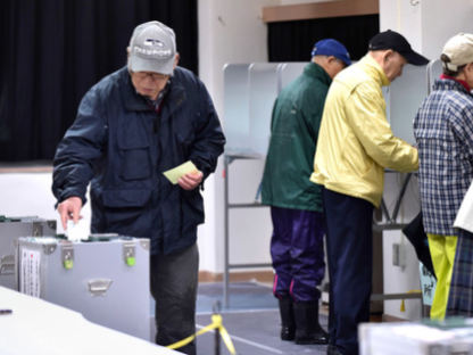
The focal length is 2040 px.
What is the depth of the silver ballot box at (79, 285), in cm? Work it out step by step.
Edges: (17, 287), (150, 287)
True span: about 31.7 cm
Span in the image = 150 - 17 = 133 px
Distance = focal length * true span / span in the image = 2040 * 31.7 / 133 = 486.2 cm
